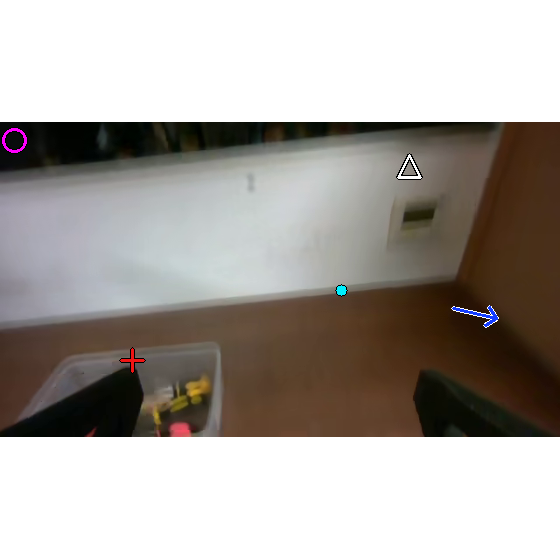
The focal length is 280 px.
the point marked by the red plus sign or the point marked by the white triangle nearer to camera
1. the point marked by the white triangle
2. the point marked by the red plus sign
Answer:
2. the point marked by the red plus sign
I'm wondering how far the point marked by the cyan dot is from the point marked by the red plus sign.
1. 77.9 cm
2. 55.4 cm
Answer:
2. 55.4 cm
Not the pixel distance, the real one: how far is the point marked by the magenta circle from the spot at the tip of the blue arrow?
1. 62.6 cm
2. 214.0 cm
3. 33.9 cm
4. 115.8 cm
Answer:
4. 115.8 cm
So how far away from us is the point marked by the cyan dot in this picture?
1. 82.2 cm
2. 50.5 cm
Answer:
1. 82.2 cm
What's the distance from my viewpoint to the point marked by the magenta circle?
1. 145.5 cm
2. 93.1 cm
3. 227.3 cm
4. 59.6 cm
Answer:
4. 59.6 cm
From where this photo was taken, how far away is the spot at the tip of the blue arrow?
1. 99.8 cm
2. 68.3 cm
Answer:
2. 68.3 cm
